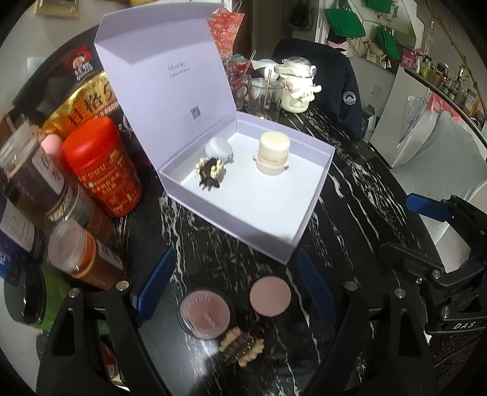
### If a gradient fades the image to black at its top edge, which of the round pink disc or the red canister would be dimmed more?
The red canister

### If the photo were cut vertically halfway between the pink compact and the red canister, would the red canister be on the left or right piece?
Left

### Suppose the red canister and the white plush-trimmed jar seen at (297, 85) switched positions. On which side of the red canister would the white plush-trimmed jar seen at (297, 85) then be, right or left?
Left

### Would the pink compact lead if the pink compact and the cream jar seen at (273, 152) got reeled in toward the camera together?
Yes

